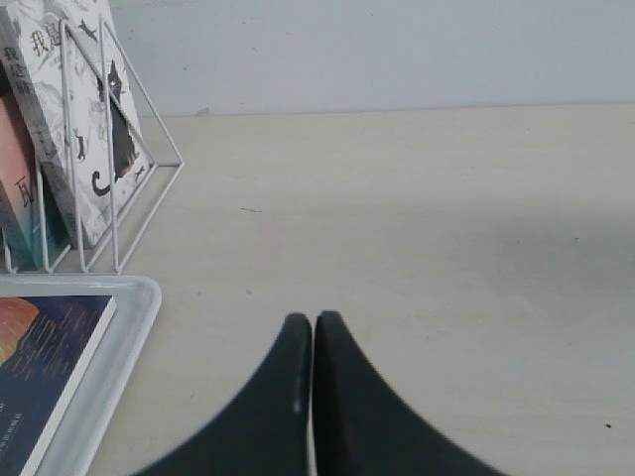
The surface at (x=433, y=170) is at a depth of 0.52 m.
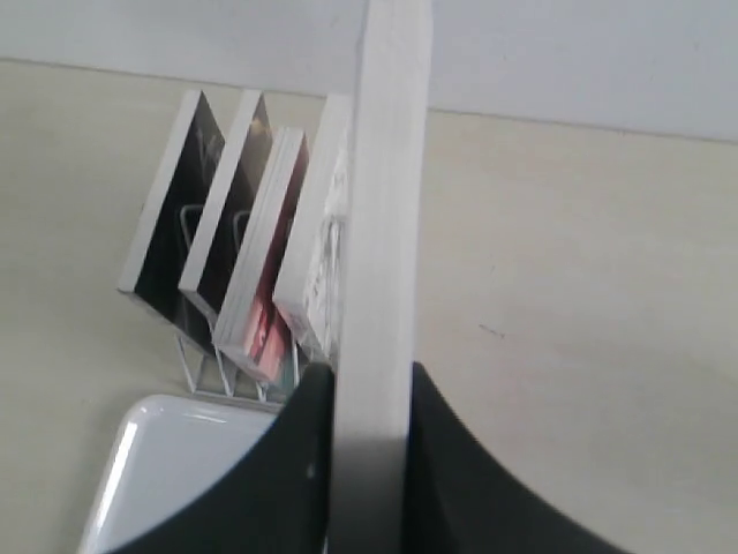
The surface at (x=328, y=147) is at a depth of 0.36 m.
